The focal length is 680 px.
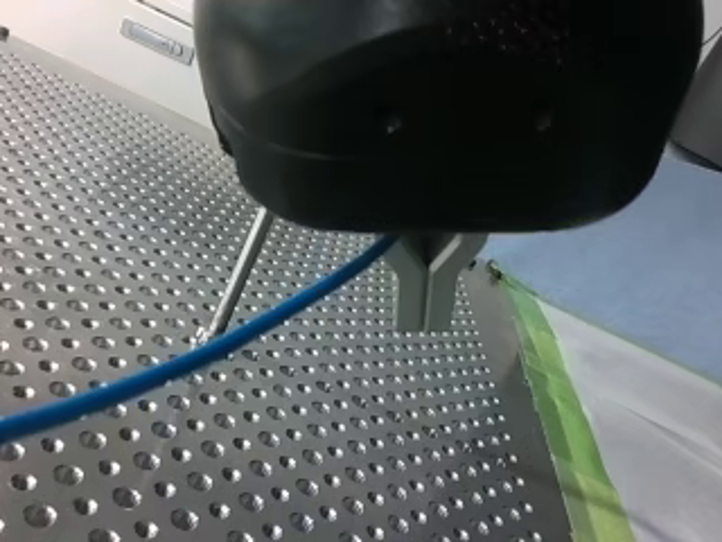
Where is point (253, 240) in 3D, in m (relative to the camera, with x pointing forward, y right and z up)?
(0.315, -0.049, 0.014)

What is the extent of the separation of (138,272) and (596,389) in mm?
360

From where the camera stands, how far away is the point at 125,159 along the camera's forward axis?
509 millimetres

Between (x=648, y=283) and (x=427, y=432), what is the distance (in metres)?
0.686

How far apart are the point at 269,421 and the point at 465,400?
150 mm

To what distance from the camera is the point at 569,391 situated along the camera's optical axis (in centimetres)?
49.7

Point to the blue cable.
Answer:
(159, 373)

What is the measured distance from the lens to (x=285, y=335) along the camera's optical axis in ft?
1.233

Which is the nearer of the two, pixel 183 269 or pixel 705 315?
pixel 183 269

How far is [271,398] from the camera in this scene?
0.314m

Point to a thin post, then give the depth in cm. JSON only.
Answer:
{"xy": [235, 281], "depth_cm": 32.2}

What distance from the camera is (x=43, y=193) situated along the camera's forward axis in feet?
1.319

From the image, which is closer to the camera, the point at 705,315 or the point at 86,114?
the point at 86,114

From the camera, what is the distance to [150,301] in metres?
0.343

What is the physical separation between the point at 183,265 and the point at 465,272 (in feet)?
1.088

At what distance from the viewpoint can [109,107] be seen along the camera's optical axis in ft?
1.993

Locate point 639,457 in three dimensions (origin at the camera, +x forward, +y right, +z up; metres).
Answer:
(0.459, 0.188, -0.126)

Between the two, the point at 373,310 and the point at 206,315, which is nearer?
the point at 206,315

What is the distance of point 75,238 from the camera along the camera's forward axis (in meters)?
0.369
